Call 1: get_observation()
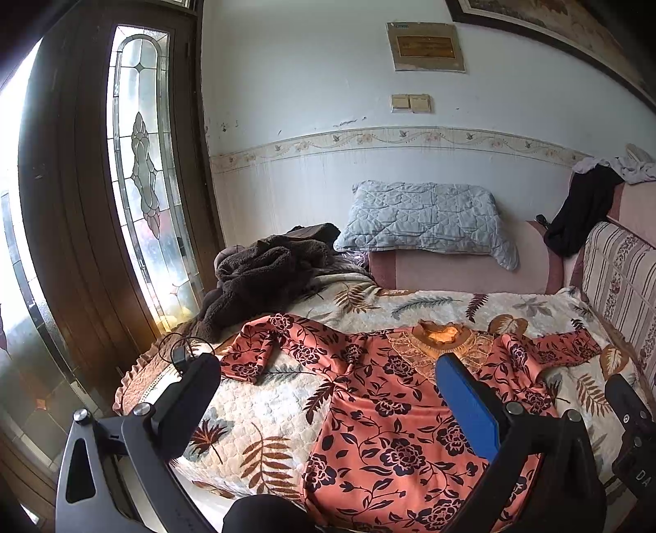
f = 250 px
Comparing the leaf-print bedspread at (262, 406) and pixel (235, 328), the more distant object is pixel (235, 328).
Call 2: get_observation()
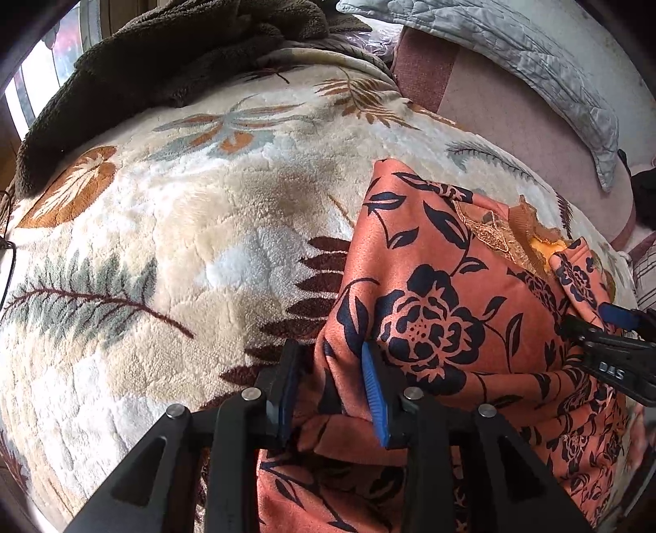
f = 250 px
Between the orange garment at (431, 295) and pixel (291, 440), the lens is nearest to pixel (291, 440).
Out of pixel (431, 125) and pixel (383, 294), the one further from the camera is pixel (431, 125).
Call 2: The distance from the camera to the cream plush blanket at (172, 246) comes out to 12 centimetres.
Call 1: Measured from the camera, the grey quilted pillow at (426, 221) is 74 centimetres away.
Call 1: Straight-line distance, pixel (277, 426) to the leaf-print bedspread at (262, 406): 6 centimetres.
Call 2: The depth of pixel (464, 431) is 6 centimetres.
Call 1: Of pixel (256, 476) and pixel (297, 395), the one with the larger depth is pixel (297, 395).
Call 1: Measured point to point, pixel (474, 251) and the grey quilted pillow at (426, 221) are 19 centimetres apart.
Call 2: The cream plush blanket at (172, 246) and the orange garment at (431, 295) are 14 centimetres apart.
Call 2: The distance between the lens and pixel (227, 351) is 11 centimetres.
